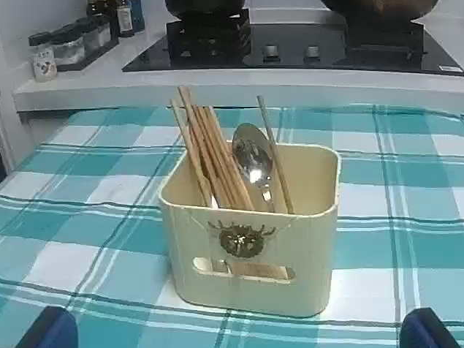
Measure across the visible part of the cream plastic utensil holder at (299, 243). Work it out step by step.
True size ~ 15.2 cm
Edges: (163, 222), (335, 232)
Size in the image = sqrt((335 - 163)**2 + (232 - 222)**2) = 172 px
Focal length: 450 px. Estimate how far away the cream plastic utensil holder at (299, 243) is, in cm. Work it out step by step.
Distance from the camera = focal length * true size / size in the image = 450 * 15.2 / 172 = 39.8 cm
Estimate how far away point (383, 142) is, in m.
0.720
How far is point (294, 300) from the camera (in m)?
0.414
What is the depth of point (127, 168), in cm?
69.7
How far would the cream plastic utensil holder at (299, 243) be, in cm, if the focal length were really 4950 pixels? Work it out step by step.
Distance from the camera = focal length * true size / size in the image = 4950 * 15.2 / 172 = 437.4 cm
